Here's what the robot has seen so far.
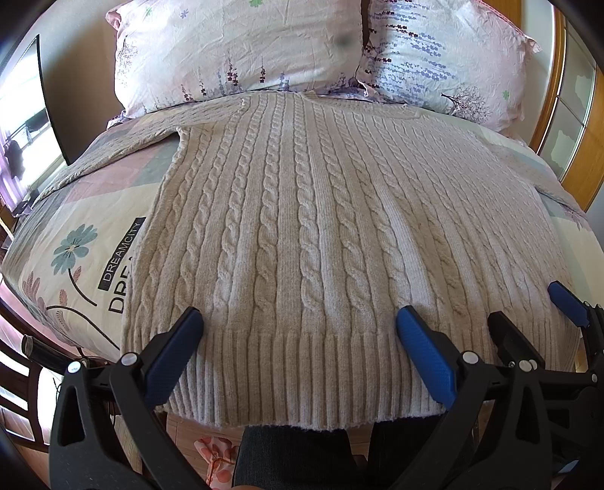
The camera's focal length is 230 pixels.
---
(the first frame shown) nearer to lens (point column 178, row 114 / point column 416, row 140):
point column 416, row 140
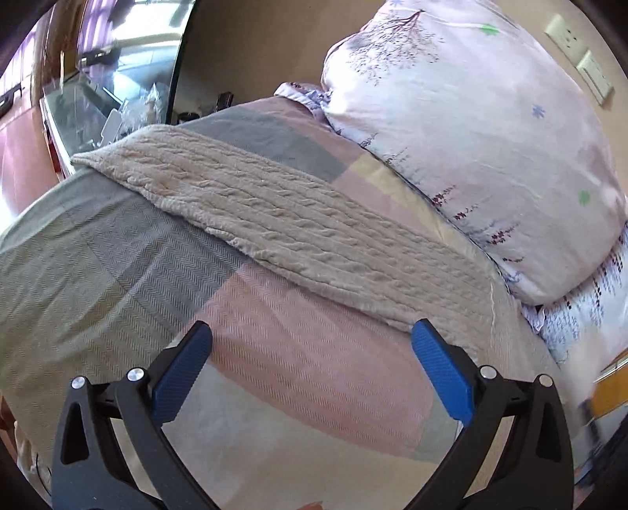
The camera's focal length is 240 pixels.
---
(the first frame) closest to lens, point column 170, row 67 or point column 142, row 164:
point column 142, row 164
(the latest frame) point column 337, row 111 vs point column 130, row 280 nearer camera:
point column 130, row 280
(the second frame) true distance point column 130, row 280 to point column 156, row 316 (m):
0.03
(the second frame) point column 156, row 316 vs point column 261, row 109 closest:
point column 156, row 316
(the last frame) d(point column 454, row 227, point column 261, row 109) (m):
0.32
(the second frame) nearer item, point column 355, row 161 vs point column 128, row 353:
point column 128, row 353
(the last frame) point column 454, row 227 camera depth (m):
0.31
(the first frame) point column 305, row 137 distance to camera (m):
0.23
